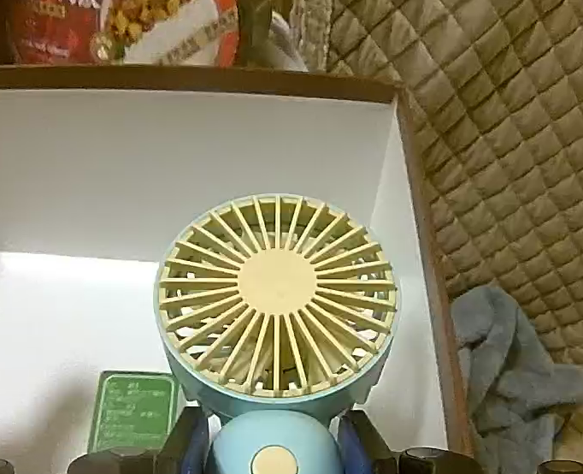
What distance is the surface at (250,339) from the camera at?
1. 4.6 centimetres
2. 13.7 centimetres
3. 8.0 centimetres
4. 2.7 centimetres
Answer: 2
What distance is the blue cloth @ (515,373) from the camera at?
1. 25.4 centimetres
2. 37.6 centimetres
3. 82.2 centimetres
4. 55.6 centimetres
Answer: 4
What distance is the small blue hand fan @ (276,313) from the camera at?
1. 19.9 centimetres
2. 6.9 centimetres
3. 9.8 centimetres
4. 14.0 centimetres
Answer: 4
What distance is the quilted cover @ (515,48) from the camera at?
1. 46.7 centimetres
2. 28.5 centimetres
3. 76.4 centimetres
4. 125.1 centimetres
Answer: 1
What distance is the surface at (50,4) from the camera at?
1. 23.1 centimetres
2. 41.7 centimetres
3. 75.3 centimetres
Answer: 2
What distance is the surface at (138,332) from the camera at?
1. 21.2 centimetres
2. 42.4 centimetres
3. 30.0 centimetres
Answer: 3
